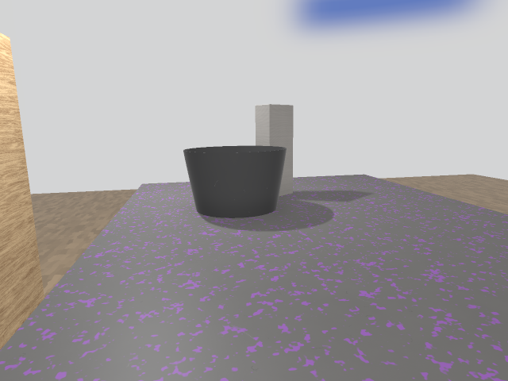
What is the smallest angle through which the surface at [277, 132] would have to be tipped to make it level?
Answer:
90°
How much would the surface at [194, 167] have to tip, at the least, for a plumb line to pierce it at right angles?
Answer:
81°
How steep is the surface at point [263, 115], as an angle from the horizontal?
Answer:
90°
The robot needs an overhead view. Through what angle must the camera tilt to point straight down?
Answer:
80°
